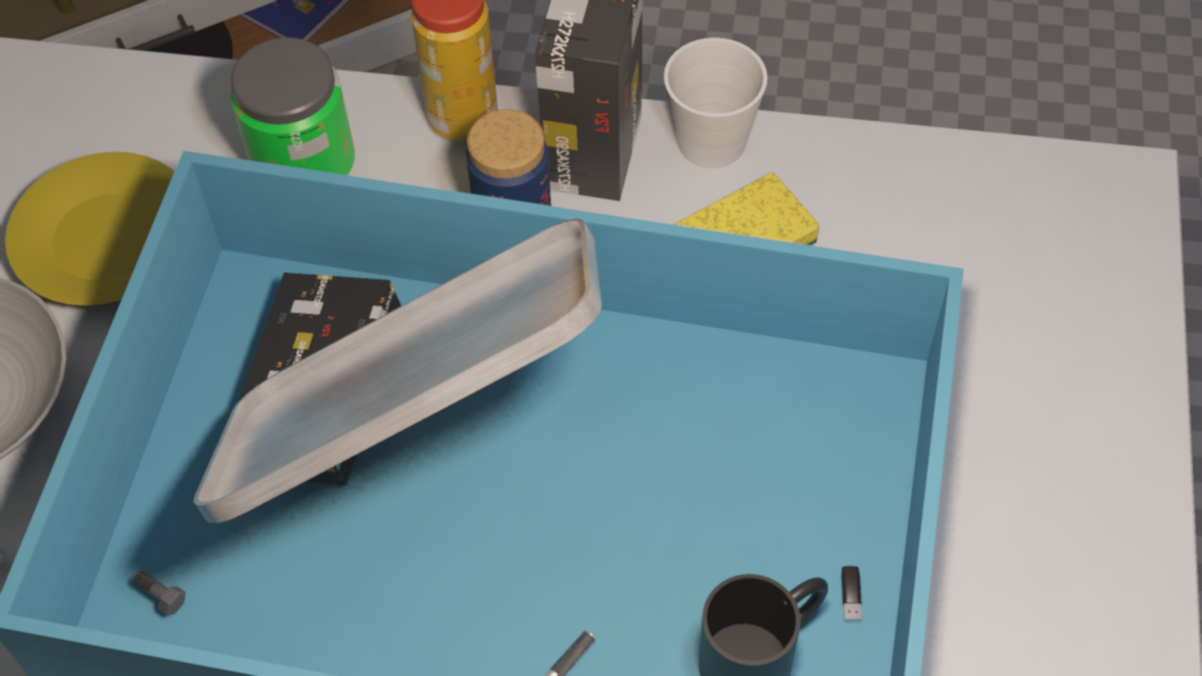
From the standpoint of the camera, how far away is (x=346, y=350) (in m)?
1.311

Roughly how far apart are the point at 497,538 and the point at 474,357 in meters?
0.210

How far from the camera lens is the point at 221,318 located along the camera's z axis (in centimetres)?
140.9

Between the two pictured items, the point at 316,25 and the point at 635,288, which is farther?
the point at 316,25

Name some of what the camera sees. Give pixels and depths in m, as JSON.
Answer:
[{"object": "plate", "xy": [86, 226], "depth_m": 1.459}, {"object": "mug", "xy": [755, 625], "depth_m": 1.256}]

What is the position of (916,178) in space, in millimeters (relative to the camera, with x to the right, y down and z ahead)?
(266, -134, 1476)

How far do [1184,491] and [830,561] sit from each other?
0.276m

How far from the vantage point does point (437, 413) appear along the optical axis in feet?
4.457

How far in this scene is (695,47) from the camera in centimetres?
145.2

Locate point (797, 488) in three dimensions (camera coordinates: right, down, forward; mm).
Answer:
(148, 114, 1319)

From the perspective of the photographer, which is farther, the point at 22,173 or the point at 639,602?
the point at 22,173

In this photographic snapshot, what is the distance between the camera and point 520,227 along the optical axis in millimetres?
1333

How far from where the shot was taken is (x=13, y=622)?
114.5 cm

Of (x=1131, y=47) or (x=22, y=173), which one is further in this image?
(x=1131, y=47)

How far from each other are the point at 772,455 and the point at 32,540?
53.8 centimetres

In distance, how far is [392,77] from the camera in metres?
1.545

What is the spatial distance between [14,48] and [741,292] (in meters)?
0.709

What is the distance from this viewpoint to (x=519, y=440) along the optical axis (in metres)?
1.344
